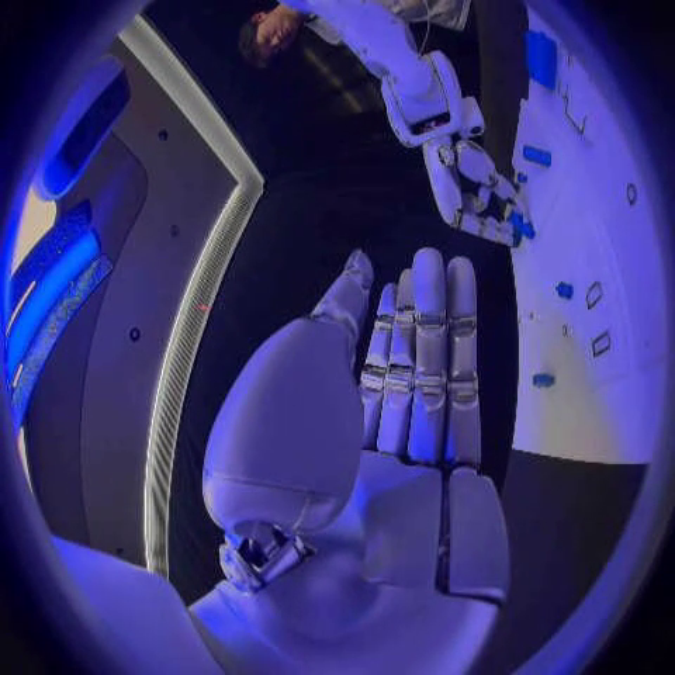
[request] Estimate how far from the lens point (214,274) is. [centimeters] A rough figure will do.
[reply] 116 centimeters
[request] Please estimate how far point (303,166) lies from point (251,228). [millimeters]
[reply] 548 millimeters
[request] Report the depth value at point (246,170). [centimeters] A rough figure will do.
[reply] 131 centimeters
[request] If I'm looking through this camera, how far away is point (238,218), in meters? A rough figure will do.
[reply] 1.29 meters
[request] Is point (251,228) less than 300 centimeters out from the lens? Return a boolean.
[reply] true
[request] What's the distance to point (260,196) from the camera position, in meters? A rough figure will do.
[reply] 1.38 meters
